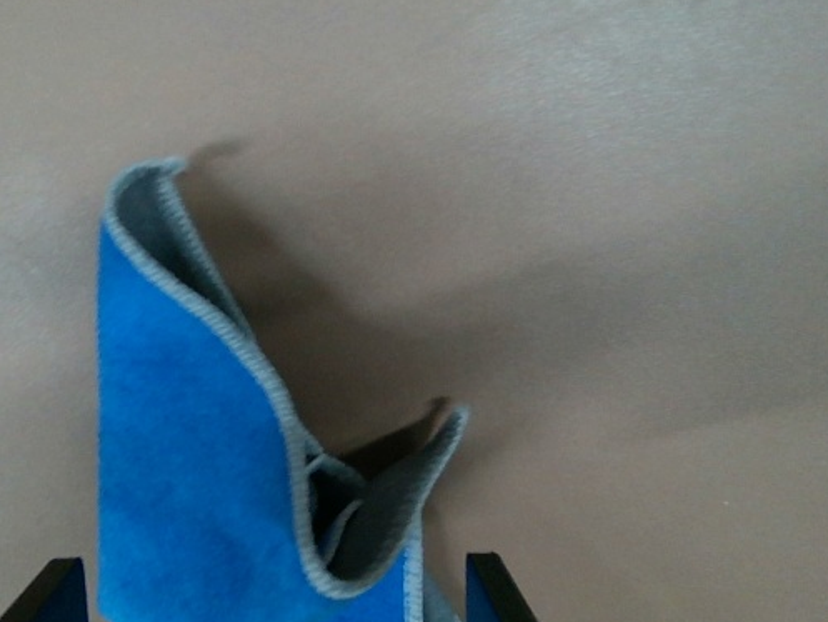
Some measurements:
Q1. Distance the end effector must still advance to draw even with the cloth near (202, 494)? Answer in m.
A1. 0.041

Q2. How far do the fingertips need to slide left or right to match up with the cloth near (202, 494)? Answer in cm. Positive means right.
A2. -2.7

